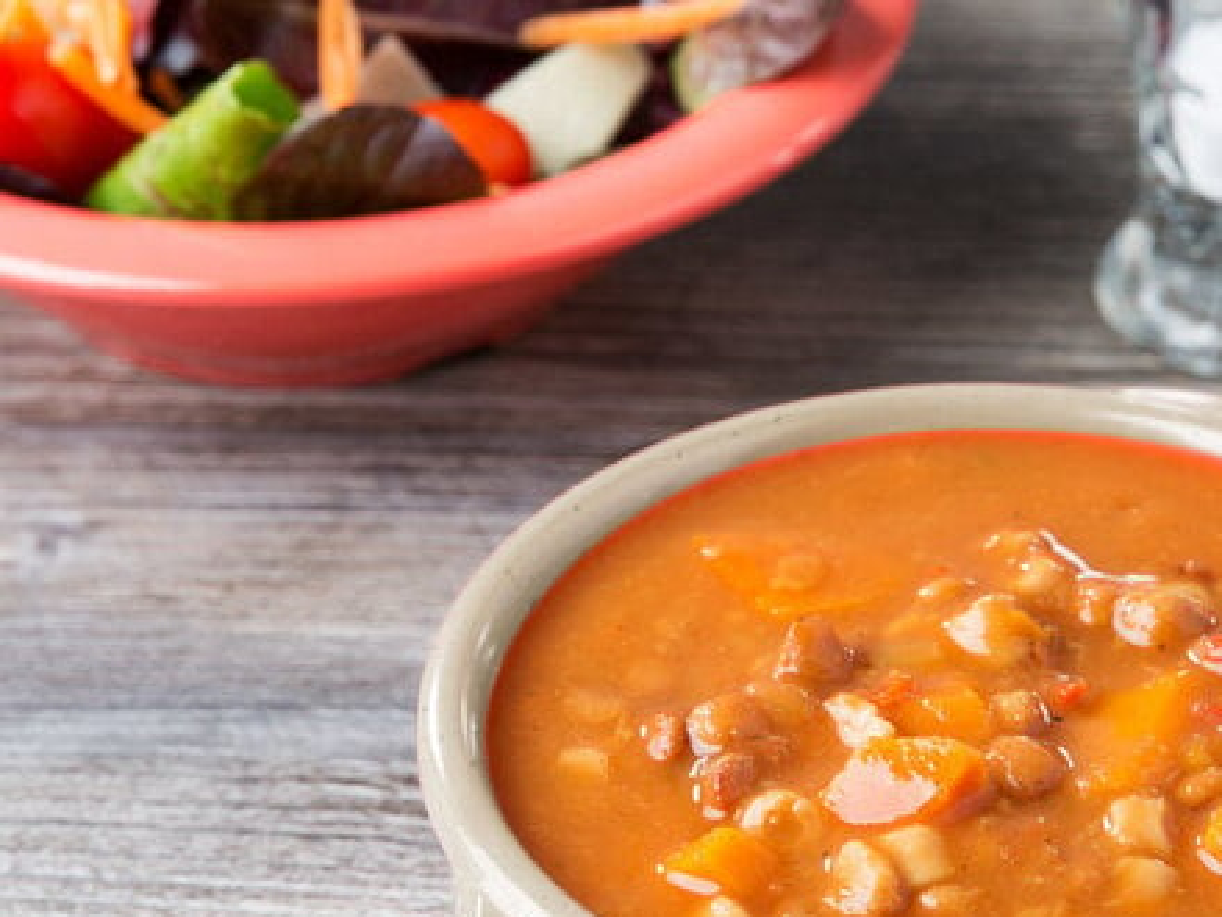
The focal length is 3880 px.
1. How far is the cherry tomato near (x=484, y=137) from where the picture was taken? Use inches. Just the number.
24.2
